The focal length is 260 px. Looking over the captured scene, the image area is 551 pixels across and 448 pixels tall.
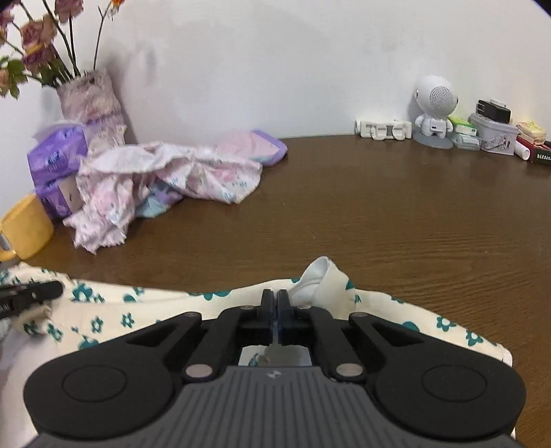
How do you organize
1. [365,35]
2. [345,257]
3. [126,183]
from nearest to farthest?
1. [345,257]
2. [126,183]
3. [365,35]

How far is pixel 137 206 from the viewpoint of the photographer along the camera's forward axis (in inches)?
11.92

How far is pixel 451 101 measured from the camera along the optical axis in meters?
0.331

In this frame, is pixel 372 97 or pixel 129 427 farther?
pixel 372 97

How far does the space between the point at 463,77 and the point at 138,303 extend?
644mm

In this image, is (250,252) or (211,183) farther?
(211,183)

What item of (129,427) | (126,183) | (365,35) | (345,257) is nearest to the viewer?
(129,427)

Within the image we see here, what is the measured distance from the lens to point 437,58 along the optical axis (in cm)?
34.0

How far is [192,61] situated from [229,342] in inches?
20.51

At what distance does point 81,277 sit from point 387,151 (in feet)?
1.544

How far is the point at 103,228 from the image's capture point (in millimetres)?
272

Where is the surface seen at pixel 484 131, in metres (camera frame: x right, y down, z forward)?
(0.408, -0.199, 0.351)

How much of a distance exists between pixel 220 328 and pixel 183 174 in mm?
254

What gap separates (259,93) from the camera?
443 millimetres

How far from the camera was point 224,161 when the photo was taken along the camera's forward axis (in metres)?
0.312

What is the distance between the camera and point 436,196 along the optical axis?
264mm

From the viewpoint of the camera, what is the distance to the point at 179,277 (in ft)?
0.714

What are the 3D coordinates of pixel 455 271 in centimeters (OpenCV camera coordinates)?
(15.2, 3.2, 17.8)

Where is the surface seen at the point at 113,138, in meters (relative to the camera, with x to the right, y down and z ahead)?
(-0.294, -0.173, 0.378)

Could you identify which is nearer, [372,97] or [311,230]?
[311,230]

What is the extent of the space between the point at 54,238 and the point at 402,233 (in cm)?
49.8

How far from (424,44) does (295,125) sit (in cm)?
32.2

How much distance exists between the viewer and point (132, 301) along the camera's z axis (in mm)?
188
